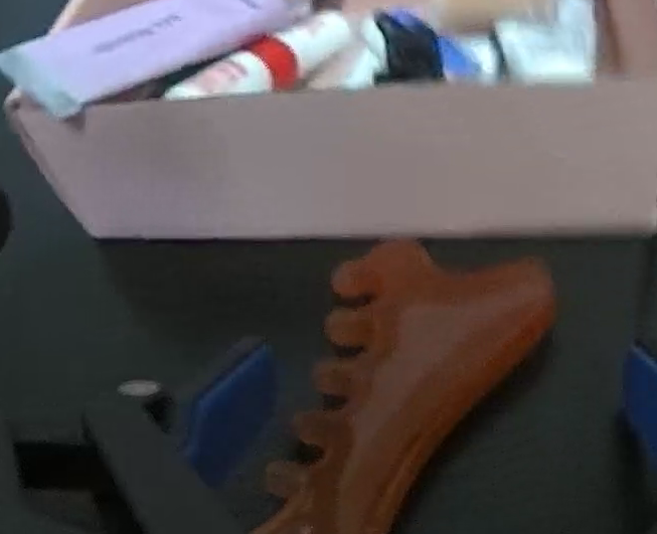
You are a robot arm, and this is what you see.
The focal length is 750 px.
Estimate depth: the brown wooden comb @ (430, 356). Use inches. 5.9 inches
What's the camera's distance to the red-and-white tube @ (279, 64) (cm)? 22.3 centimeters
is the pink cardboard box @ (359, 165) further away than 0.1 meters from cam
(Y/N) Y
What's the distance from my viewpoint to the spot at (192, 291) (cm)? 21.5 centimeters
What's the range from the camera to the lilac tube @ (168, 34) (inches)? 8.2 inches
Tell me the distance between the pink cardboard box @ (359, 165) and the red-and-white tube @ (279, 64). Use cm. 5.9 centimeters
